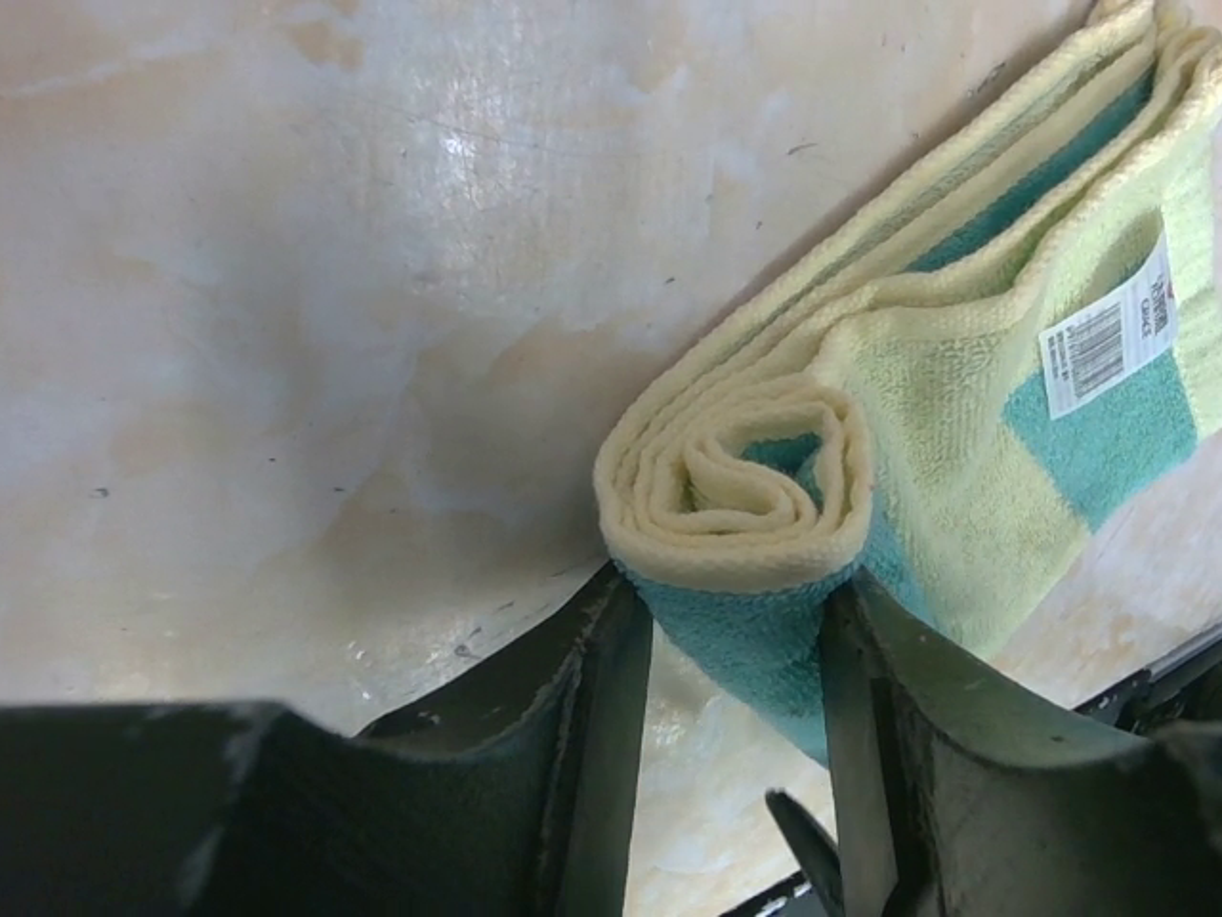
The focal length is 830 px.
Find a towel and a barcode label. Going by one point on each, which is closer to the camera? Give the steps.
Towel: at (844, 444), depth ≈ 12.8 cm
Barcode label: at (1119, 333), depth ≈ 18.2 cm
Comparison: 12.8 < 18.2
Answer: towel
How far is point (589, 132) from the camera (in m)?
0.110
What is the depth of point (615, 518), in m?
0.123
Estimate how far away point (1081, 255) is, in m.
0.163
